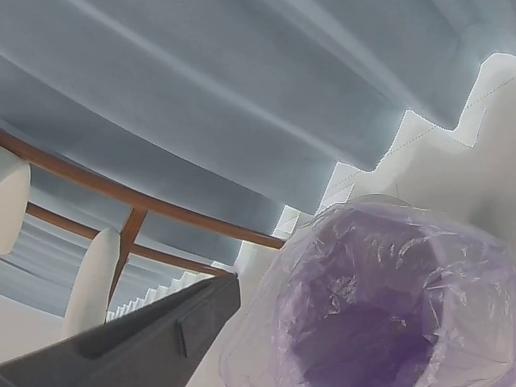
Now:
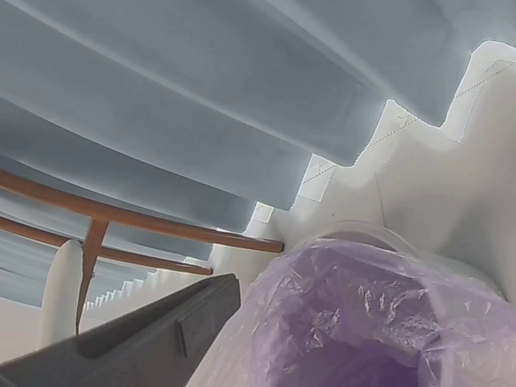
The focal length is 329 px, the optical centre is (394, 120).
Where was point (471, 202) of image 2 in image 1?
[481, 199]
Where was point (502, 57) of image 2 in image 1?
[510, 68]
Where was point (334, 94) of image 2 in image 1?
[358, 102]
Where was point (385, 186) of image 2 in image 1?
[403, 189]
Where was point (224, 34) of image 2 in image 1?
[263, 45]
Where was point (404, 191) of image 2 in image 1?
[421, 193]
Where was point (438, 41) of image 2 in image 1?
[450, 53]
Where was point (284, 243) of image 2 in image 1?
hidden
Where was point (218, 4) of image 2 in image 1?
[259, 19]
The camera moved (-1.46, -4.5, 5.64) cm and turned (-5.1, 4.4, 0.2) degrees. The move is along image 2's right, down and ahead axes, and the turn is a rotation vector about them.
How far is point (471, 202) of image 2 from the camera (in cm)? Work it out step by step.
Same point in image 1: (481, 199)
Lens distortion: small
With the camera's turn undone = (481, 199) rotated by (5.1, -4.4, -0.2) degrees = (453, 167)
Shift in y = 167 - 202 = -35 px
Pixels from centre = 167 - 120 = 47 px
Depth = (focal length * move down - pixels from centre * move ahead) / shift = (329 * (-4.5) - 47 * 5.64) / (-35) = (-1480.5 - 265.08) / (-35) = -1745.58 / (-35) = 49.9 cm
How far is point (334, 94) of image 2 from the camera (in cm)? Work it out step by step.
Same point in image 1: (358, 102)
Lens distortion: small
With the camera's turn undone = (358, 102) rotated by (5.1, -4.4, -0.2) degrees = (332, 72)
Shift in y = 72 - 94 = -22 px
Pixels from centre = 72 - 120 = -48 px
Depth = (focal length * move down - pixels from centre * move ahead) / shift = (329 * (-4.5) - (-48) * 5.64) / (-22) = (-1480.5 - (-270.72)) / (-22) = -1209.78 / (-22) = 55.0 cm
